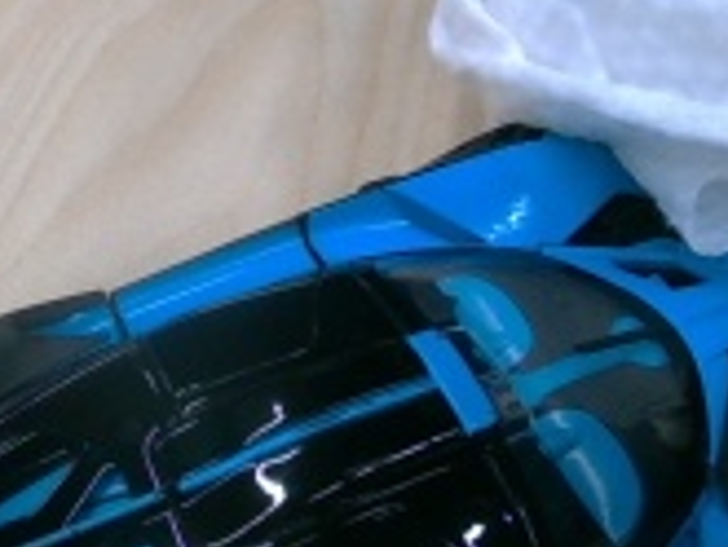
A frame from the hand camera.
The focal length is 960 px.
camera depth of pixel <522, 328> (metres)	0.11
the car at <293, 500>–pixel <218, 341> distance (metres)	0.02
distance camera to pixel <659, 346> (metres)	0.11
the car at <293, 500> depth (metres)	0.09
